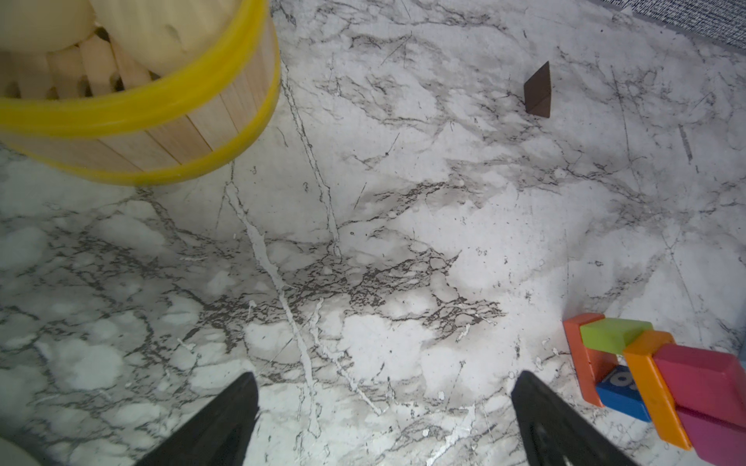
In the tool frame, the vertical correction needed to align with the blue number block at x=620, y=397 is 8.6 centimeters down.
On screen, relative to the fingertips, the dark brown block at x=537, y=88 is higher.
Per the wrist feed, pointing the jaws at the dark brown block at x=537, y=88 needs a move up.
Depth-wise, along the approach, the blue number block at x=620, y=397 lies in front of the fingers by 5.3 centimeters.
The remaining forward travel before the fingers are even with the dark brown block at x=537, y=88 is 20.2 centimeters.
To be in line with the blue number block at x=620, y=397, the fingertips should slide 16.7 centimeters to the right.
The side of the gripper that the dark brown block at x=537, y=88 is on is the right.
